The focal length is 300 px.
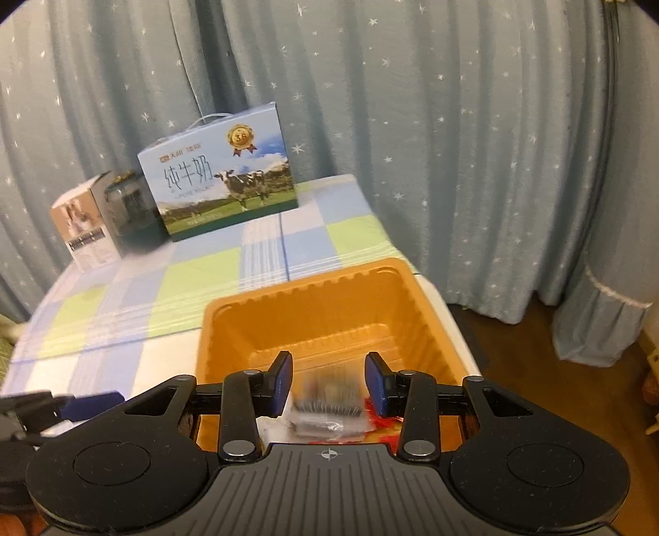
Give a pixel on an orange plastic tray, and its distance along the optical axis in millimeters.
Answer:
(312, 305), 319 millimeters

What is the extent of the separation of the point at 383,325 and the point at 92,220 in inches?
24.23

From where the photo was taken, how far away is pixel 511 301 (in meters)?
1.095

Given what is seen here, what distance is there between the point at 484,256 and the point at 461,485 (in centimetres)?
116.1

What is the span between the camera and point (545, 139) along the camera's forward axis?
2.240 ft

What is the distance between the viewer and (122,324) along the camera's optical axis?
40.8 cm

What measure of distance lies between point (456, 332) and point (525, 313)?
118.3 centimetres

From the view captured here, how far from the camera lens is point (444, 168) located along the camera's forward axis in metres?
0.827

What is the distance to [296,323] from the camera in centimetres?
32.5

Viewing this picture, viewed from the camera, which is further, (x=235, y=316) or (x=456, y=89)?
(x=456, y=89)

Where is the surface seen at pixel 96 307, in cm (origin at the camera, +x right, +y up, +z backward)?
(-43.3, -4.1, -45.5)

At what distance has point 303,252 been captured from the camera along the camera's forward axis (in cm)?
46.3

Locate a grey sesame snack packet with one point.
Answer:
(329, 404)

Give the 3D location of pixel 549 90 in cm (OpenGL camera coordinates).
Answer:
(63.4, 56.0, -57.9)

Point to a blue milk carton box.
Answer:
(222, 181)

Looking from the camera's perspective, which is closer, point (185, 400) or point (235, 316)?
point (185, 400)

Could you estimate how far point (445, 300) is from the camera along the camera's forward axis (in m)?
1.231

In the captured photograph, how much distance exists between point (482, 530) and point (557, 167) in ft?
3.387

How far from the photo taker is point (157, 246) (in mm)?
575

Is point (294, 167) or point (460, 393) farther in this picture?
point (294, 167)
